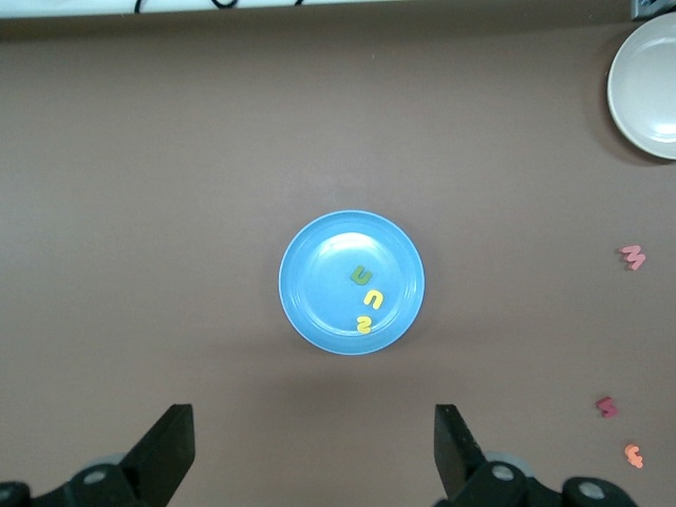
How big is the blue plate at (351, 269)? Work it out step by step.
Actual span ≈ 19.7 cm
Opposite edges: (279, 282), (424, 282)
Span in the image = 424 − 279 = 145 px
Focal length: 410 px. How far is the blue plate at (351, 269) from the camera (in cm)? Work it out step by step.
Depth = focal length × actual span / span in the image = 410 × 19.7 / 145 = 55.7 cm
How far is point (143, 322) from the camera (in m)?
0.585
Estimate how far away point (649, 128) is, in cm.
57.5
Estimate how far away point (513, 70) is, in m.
0.574
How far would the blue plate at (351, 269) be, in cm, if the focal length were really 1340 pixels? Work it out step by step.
Depth = focal length × actual span / span in the image = 1340 × 19.7 / 145 = 182.1 cm
